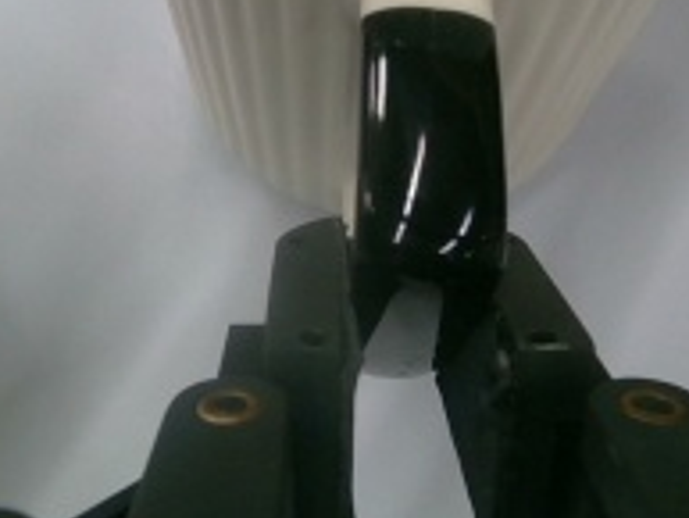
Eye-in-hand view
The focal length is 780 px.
- what's the real distance the spot at pixel x=298, y=298 to the spot at pixel x=183, y=148
[A] 2.8 centimeters [B] 6.3 centimeters [C] 4.2 centimeters [D] 9.3 centimeters
- D
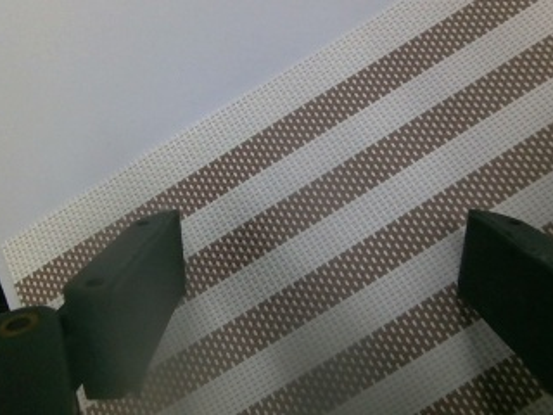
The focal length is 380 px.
- what's the real distance the spot at pixel x=182, y=139 to the spot at pixel x=82, y=229
[A] 14.0 centimeters [B] 7.8 centimeters [C] 25.0 centimeters [D] 4.4 centimeters
- D
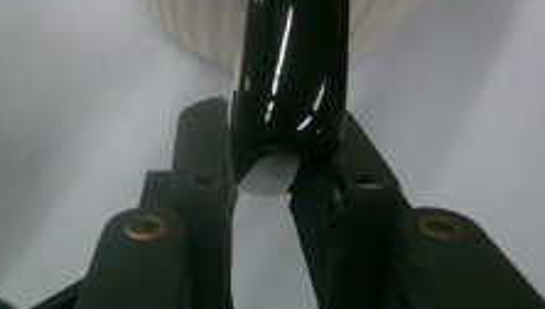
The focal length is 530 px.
- what's the real distance the spot at pixel x=8, y=165 to the spot at pixel x=484, y=133
[A] 3.4 centimeters [B] 6.7 centimeters [C] 1.7 centimeters [D] 13.4 centimeters
- D
